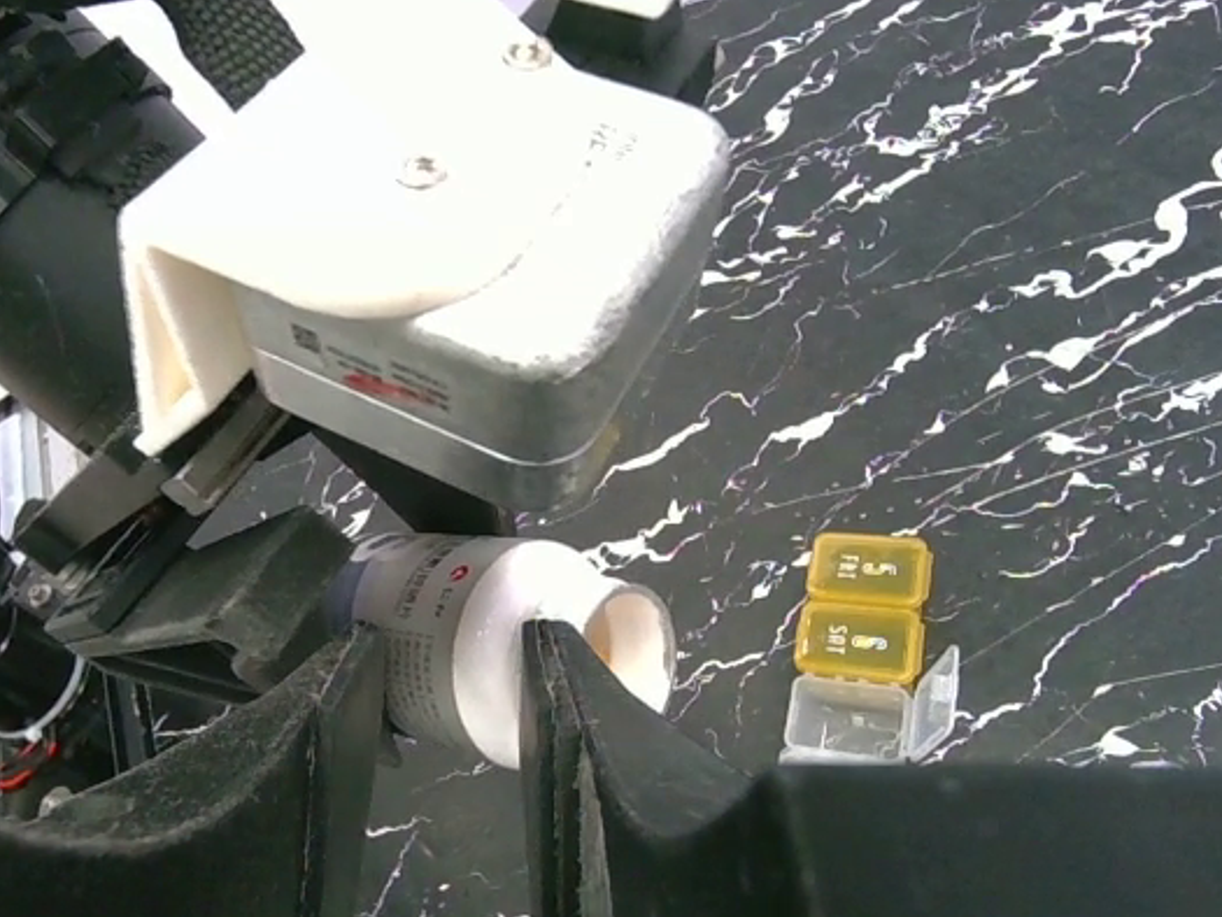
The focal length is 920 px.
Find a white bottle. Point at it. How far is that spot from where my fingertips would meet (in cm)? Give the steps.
Where the fingertips would meet: at (449, 635), depth ≈ 14.9 cm
White bottle: at (455, 603), depth ≈ 19.2 cm
Ahead = object depth − fingertip depth = 19.2 − 14.9 = 4.3 cm
Right of the fingertips ≈ -0.1 cm
Down from the fingertips ≈ -0.2 cm
Straight-line distance = √(ahead² + right² + down²) = √(4.3² + (-0.1)² + (-0.2)²) = 4.3 cm
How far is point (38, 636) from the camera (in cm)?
45.4
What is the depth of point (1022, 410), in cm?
37.4
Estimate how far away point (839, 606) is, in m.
0.331
